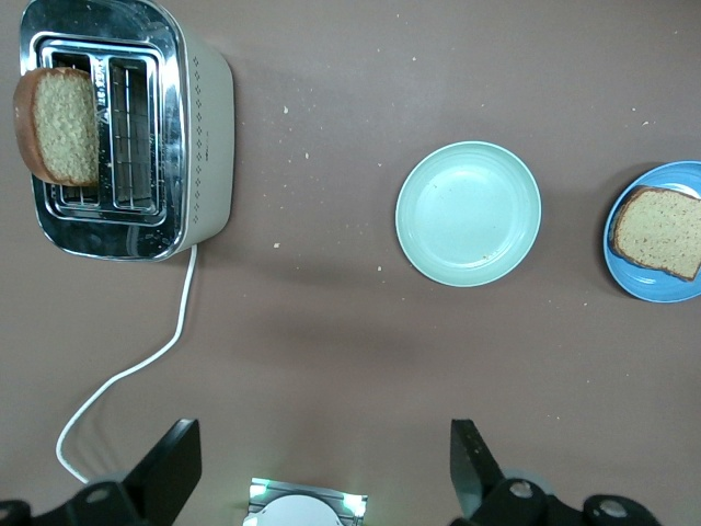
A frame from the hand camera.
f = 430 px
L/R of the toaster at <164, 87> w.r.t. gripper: left
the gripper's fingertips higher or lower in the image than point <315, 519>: higher
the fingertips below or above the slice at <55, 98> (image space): below
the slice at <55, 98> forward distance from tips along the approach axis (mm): 226
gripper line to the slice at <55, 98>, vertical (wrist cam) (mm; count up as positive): +193
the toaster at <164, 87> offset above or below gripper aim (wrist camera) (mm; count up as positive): +209
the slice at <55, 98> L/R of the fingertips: left
